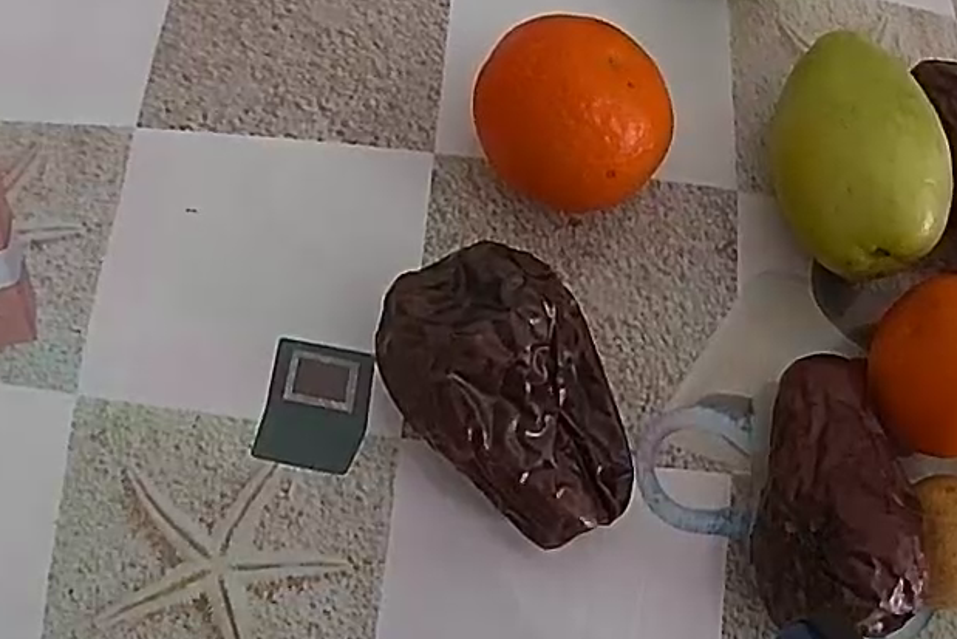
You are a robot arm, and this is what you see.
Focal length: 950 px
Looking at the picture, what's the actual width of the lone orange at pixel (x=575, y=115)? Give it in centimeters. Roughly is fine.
4 centimeters

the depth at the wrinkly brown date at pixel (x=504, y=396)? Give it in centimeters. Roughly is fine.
15 centimeters

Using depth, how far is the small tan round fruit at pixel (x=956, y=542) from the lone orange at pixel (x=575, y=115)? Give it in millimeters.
105 millimeters

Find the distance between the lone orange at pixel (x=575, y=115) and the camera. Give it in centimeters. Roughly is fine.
16 centimeters

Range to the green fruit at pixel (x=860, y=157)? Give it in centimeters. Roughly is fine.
16 centimeters

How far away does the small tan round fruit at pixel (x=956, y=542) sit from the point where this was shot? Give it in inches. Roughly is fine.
6 inches

